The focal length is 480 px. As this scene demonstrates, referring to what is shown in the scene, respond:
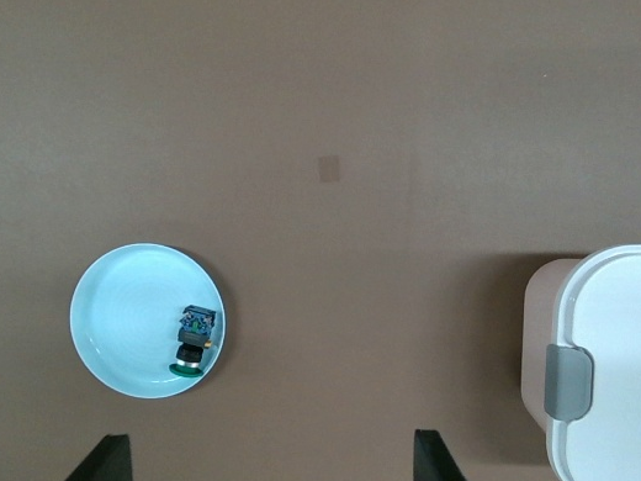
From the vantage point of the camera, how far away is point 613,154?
0.55 m

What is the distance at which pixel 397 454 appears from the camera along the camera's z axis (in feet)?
1.88

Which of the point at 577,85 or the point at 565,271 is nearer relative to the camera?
the point at 565,271

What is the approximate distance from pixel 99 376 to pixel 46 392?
85 millimetres

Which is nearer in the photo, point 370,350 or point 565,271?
point 565,271

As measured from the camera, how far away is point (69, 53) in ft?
1.80

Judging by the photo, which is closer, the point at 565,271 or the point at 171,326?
the point at 565,271

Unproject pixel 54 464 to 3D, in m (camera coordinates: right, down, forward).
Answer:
(-0.335, 0.282, 0.577)

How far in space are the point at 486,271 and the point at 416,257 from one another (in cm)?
8.4

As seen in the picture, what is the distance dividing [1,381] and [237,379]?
29.6cm

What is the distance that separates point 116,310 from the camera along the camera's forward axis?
0.56 m

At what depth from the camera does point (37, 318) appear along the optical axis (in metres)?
0.57

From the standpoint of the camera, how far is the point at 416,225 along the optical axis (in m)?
0.56

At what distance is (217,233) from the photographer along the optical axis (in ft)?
1.84

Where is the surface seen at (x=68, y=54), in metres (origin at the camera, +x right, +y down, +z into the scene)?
(-0.292, -0.215, 0.548)

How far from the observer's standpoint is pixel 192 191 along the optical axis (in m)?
0.56

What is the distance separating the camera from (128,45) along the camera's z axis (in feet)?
1.80

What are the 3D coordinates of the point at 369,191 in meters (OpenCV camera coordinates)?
(0.056, -0.056, 0.556)

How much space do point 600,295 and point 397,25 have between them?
1.157 feet

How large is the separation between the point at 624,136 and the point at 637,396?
296 millimetres

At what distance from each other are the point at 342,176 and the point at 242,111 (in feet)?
0.45
